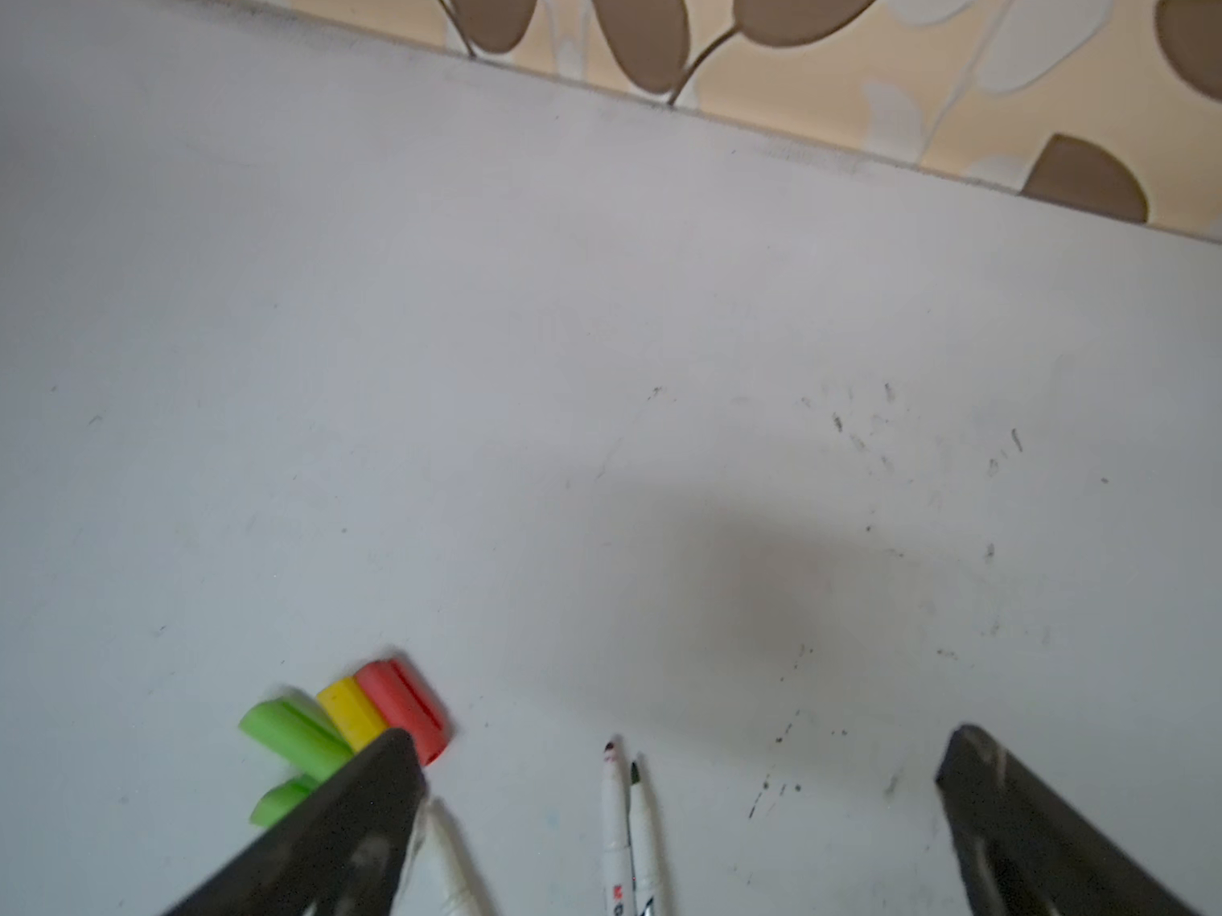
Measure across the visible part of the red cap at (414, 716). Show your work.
Actual span ≈ 4.1 cm
Edges: (370, 664), (443, 750)
Span in pixels = √((443 - 370)² + (750 - 664)²) = 113 px
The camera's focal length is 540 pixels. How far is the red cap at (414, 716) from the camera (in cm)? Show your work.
Depth = focal length × actual span / span in pixels = 540 × 4.1 / 113 = 19.6 cm
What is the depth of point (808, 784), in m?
0.210
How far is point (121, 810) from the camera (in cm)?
18.7
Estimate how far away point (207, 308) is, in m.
0.281
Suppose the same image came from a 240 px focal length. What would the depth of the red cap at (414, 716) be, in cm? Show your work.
Depth = focal length × actual span / span in pixels = 240 × 4.1 / 113 = 8.7 cm
